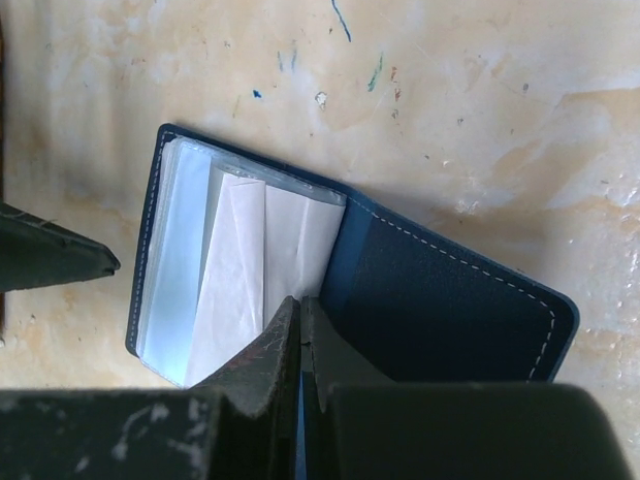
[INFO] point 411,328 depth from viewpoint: 0.133 m
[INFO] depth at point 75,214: 0.214 m
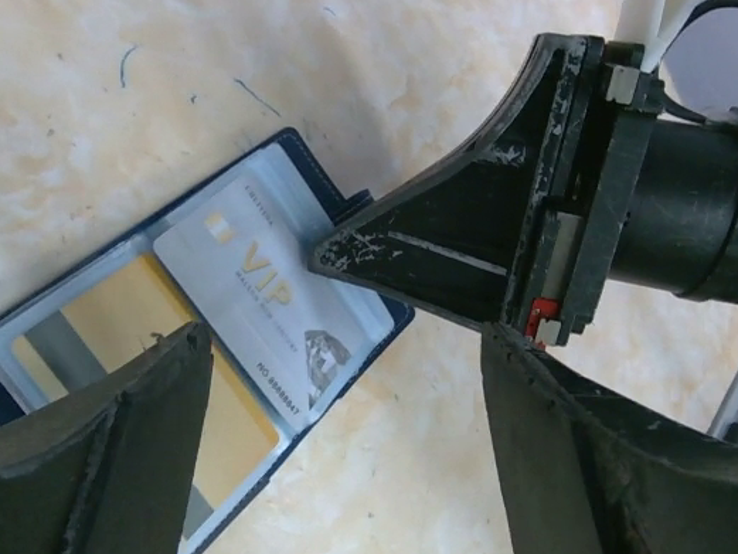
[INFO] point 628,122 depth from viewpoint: 0.173 m
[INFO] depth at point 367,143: 0.289 m
